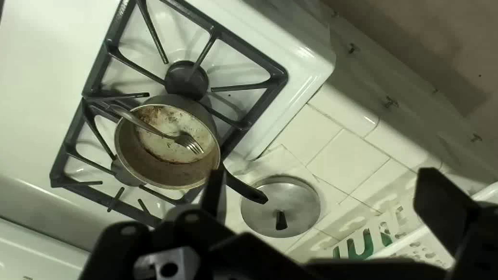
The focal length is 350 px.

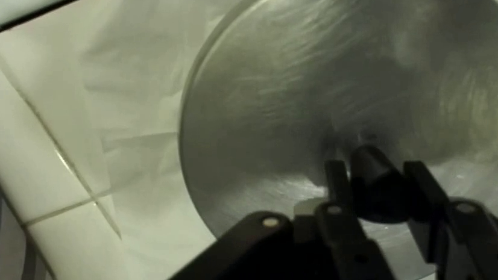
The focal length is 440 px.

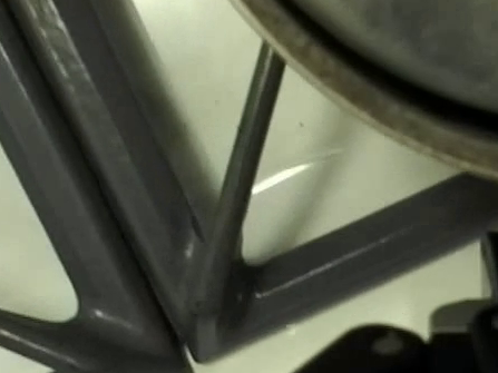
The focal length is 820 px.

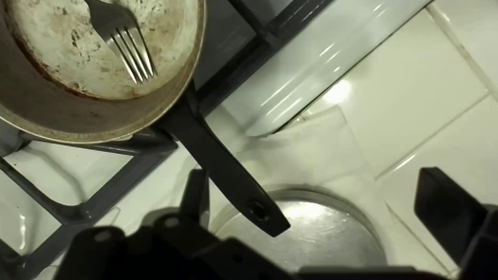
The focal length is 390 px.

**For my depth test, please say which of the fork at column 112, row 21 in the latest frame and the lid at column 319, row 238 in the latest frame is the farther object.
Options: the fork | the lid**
the lid

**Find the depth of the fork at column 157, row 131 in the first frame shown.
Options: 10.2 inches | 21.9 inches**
21.9 inches

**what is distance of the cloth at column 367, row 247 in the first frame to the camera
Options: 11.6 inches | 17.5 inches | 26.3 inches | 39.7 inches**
26.3 inches

